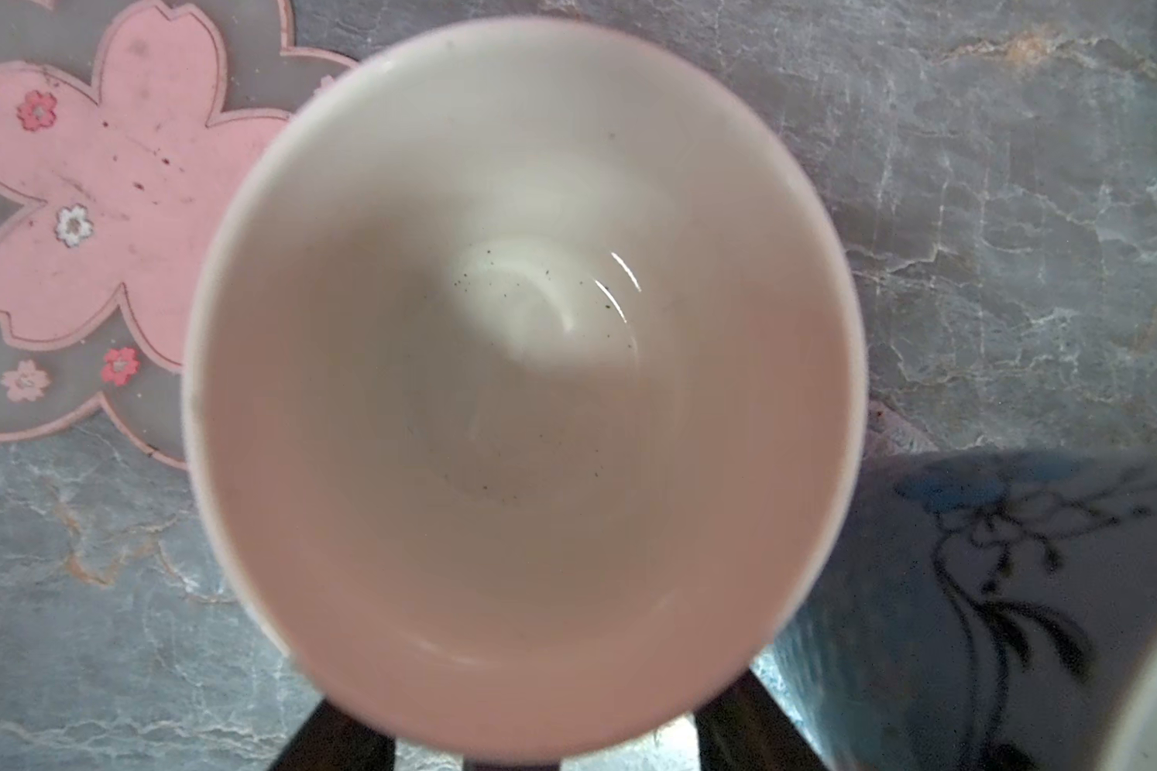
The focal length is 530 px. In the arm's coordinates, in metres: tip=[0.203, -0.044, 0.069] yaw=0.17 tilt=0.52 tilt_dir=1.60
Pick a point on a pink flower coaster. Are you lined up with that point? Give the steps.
Pink flower coaster: pixel (63, 125)
Where the gripper would land: (523, 548)
Gap right in the picture ≈ -0.130 m
Gap up in the picture ≈ 0.116 m
Picture right, in the arm's axes = (cos(yaw), sin(yaw)) = (cos(0.17), sin(0.17)) = (0.986, 0.169)
Picture up, in the arm's axes = (-sin(yaw), cos(yaw)) = (-0.169, 0.986)
Move = gap right · picture right + gap up · picture up = -0.130 · (0.986, 0.169) + 0.116 · (-0.169, 0.986) = (-0.148, 0.092) m
Target = tip + move = (0.203, -0.044) + (-0.148, 0.092) = (0.055, 0.048) m
Length of the move = √((-0.148)² + 0.092²) = 0.174 m
Lined up (within 0.02 m)? 0.174 ≥ 0.02, so no
